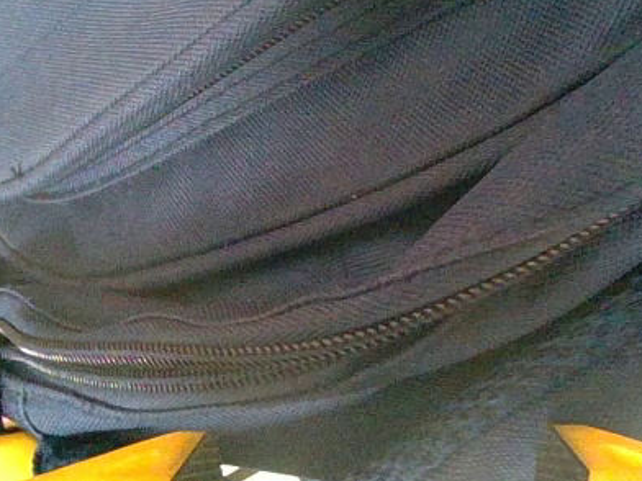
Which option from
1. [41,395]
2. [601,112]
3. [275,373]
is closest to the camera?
[601,112]

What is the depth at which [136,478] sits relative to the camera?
0.077 metres

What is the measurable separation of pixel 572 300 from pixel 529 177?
1.9cm

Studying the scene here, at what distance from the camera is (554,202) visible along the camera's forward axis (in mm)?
85

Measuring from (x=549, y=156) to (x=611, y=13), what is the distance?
21 mm

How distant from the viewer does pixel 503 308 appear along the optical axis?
0.304 ft

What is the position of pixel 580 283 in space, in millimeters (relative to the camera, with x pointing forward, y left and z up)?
(90, -37, -6)

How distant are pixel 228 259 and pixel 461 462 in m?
0.054

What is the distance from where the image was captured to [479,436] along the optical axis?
0.093m

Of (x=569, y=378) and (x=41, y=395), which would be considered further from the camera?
(x=41, y=395)

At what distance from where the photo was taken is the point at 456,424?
0.095m

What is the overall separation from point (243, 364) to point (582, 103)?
0.067m

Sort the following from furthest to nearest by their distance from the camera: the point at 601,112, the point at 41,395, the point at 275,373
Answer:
the point at 41,395
the point at 275,373
the point at 601,112

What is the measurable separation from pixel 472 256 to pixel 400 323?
0.050ft

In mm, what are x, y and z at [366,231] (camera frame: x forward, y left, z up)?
(108, -8, 2)

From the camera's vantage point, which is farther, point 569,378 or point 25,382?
point 25,382

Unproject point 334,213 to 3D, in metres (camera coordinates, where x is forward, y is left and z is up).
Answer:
(0.108, -0.002, 0.005)

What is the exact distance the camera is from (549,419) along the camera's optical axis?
0.091m

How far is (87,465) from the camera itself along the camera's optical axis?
81 millimetres

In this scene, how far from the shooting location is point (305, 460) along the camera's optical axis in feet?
0.377

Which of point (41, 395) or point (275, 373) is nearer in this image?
point (275, 373)

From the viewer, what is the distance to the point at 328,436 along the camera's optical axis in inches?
4.37

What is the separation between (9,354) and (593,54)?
134 millimetres
